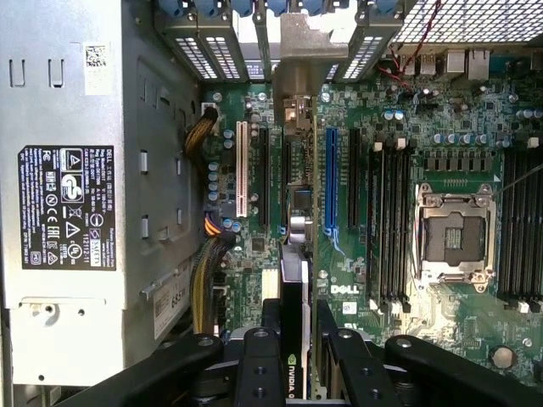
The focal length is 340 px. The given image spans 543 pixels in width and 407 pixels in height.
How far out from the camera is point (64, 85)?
0.17 m

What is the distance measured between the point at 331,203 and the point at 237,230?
0.09m

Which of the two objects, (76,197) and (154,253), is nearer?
(76,197)

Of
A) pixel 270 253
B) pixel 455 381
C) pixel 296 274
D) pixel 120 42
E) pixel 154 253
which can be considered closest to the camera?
pixel 455 381

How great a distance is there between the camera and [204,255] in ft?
0.78

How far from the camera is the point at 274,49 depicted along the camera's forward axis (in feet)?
0.78

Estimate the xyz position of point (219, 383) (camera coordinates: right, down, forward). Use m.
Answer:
(-0.016, 0.053, 0.101)

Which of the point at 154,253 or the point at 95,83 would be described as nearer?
the point at 95,83

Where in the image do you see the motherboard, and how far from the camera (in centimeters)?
(356, 119), 30.5 centimeters

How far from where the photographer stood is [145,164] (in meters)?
0.19

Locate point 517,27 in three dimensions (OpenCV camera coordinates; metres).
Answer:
(0.175, -0.128, 0.237)

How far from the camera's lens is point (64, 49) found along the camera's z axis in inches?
6.52

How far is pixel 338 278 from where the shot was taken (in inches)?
12.46

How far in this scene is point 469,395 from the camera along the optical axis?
8.6 cm

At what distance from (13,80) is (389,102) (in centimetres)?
27.4

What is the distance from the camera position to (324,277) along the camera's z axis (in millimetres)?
317

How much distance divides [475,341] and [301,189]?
0.896 ft

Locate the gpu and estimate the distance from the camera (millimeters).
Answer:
(295,281), 139 millimeters

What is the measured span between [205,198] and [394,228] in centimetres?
17.6

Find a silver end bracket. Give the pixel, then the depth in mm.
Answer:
(299, 58), 132 mm
